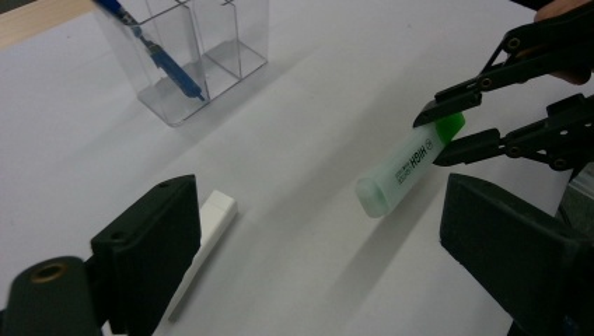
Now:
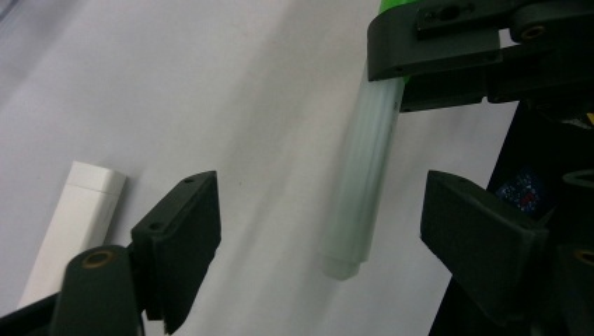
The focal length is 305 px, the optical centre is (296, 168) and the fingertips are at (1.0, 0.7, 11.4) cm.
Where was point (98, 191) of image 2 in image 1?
[223, 210]
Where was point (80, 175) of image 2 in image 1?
[216, 198]
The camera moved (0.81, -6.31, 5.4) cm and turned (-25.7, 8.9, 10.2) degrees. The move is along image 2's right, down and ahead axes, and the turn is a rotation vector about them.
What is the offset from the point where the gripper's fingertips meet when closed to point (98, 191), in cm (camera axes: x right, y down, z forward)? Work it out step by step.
Same point in image 1: (223, 210)
Lens distortion: small
Without the rotation = (223, 210) rotated by (25.7, -8.9, -10.2) degrees = (163, 87)
Parallax in y = 87 - 191 = -104 px
Pixels from centre = 87 - 168 = -81 px
Depth = (focal length * move down - pixels from centre * move ahead) / parallax = (305 * (-6.31) - (-81) * 5.4) / (-104) = (-1924.55 - (-437.4)) / (-104) = -1487.15 / (-104) = 14.3 cm
Right of the camera = (x - centre x) * depth / focal length = (98 - 296) * 14.3 / 305 = -9.3 cm
Down from the camera = (y - centre y) * depth / focal length = (191 - 168) * 14.3 / 305 = 1.1 cm
Offset = (right, down, depth) - fingertips = (-9.3, 1.1, 14.3) - (1.0, 0.7, 11.4) = (-10.3, 0.4, 2.9) cm
Would closing now pinch that exact spot? no
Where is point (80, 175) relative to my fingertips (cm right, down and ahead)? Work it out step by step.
Same point in image 1: (216, 198)
Lens distortion: small
Without the rotation = (216, 198) rotated by (25.7, -8.9, -10.2) degrees = (151, 75)
Parallax in y = 75 - 175 = -100 px
Pixels from centre = 75 - 168 = -93 px
Depth = (focal length * move down - pixels from centre * move ahead) / parallax = (305 * (-6.31) - (-93) * 5.4) / (-100) = (-1924.55 - (-502.2)) / (-100) = -1422.35 / (-100) = 14.2 cm
Right of the camera = (x - centre x) * depth / focal length = (80 - 296) * 14.2 / 305 = -10.1 cm
Down from the camera = (y - centre y) * depth / focal length = (175 - 168) * 14.2 / 305 = 0.3 cm
Offset = (right, down, depth) - fingertips = (-10.1, 0.3, 14.2) - (1.0, 0.7, 11.4) = (-11.1, -0.4, 2.8) cm
Would closing now pinch that exact spot? no
